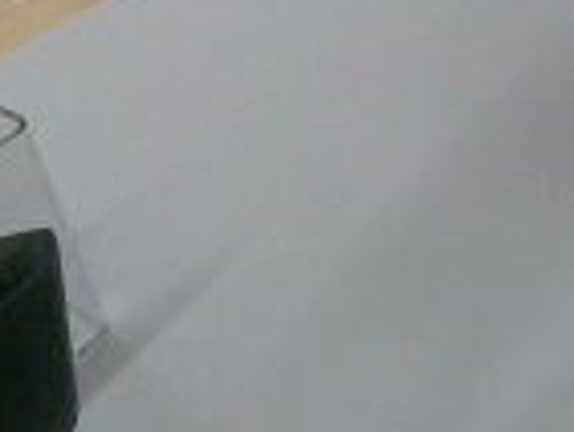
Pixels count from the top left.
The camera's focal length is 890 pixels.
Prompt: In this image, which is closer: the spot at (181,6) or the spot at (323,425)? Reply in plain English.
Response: Pretty sure it's the spot at (323,425).

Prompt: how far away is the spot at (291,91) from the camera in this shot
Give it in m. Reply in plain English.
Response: About 0.409 m.

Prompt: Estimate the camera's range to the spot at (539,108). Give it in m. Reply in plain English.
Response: Depth: 0.372 m.

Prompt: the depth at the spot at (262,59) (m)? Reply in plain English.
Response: Somewhere near 0.433 m.

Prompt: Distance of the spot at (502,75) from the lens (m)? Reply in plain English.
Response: I'd say 0.393 m.

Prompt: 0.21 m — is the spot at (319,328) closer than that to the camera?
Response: no

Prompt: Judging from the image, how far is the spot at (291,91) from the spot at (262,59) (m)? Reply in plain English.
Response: About 0.034 m, straight-line.

